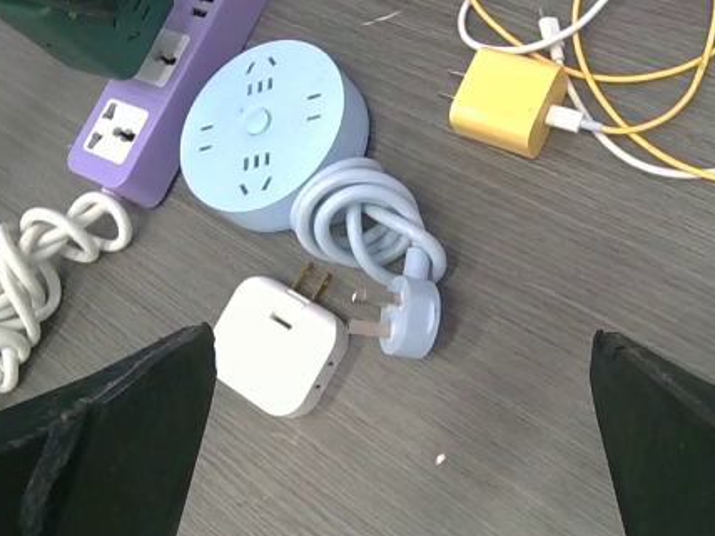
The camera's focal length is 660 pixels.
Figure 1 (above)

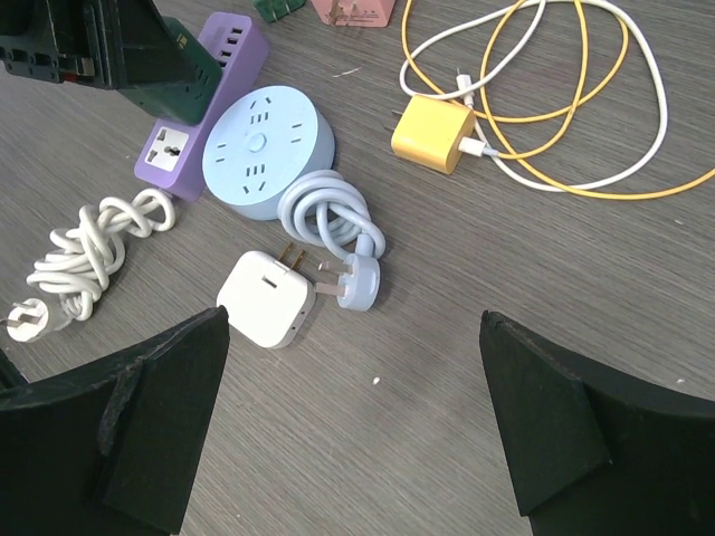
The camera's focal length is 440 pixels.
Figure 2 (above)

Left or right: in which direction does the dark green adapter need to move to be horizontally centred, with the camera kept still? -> right
